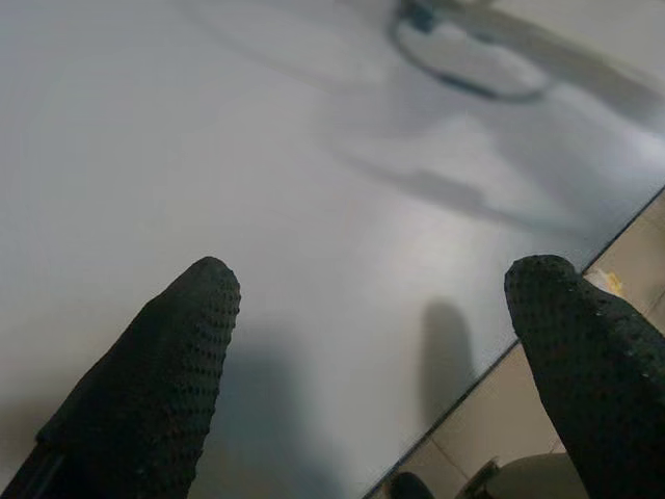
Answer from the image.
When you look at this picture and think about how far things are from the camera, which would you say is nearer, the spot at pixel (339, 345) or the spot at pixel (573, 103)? the spot at pixel (339, 345)
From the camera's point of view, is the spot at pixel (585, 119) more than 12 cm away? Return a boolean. true
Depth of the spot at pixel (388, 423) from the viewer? approx. 10.2 cm
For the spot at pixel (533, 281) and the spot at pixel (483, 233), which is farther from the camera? the spot at pixel (483, 233)
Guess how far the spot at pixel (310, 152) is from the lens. approx. 16.2 cm
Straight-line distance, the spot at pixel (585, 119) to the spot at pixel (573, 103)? approx. 1.3 cm
